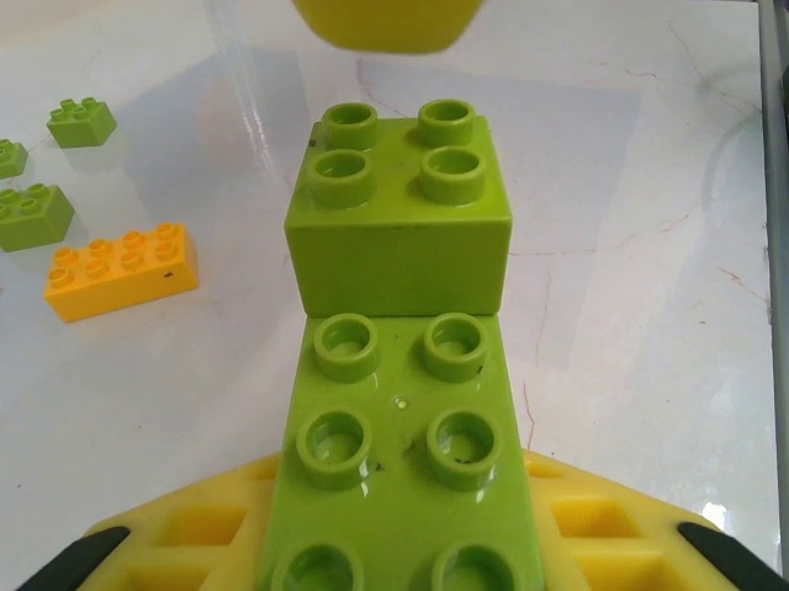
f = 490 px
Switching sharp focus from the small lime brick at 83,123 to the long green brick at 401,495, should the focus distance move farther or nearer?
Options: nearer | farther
nearer
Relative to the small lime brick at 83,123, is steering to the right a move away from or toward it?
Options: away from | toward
away from
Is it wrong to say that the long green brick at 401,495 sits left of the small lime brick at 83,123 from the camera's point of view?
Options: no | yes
yes
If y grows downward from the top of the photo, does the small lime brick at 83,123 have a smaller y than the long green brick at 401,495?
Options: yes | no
yes
